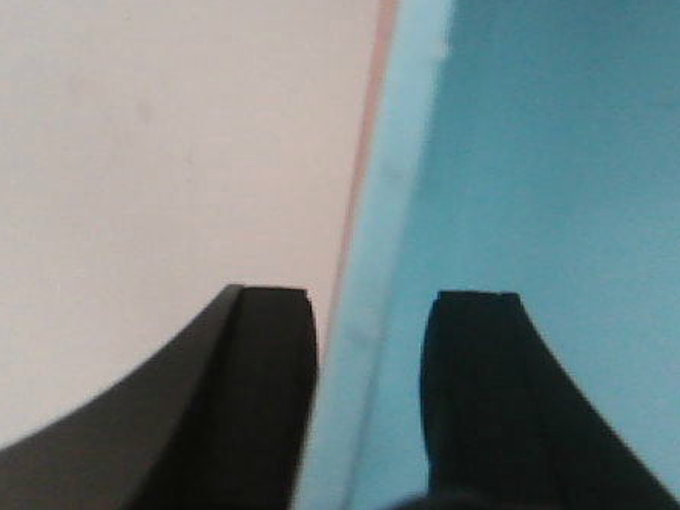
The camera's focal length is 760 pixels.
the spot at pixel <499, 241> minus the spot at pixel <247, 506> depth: 0.125 m
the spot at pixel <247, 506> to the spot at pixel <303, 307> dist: 0.038 m
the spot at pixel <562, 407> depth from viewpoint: 0.088 m
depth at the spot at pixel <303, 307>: 0.111 m
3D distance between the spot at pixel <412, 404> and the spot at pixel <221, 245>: 0.081 m
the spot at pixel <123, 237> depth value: 0.251 m
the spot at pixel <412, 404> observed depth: 0.222 m
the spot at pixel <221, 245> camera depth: 0.251 m
